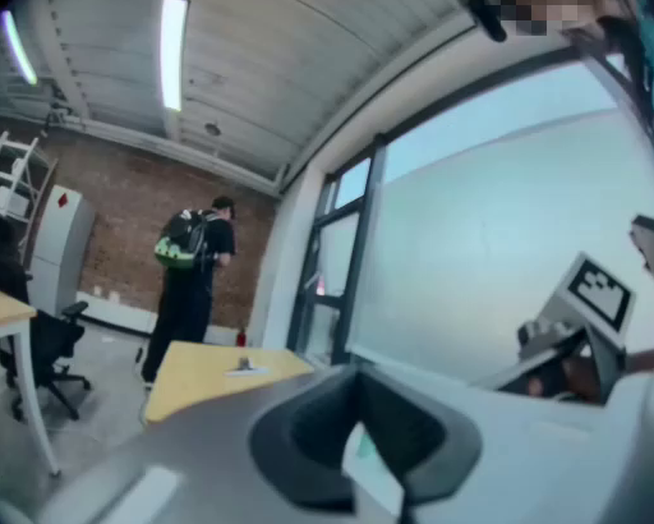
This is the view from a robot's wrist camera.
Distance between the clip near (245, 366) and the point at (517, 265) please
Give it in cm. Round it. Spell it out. one hundred fourteen centimetres
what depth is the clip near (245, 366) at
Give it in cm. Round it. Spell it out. sixty-seven centimetres
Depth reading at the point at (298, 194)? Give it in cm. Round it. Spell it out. two hundred twenty-six centimetres
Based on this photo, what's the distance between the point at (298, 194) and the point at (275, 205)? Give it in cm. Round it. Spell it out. one hundred fifteen centimetres
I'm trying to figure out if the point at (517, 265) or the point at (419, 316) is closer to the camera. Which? the point at (517, 265)
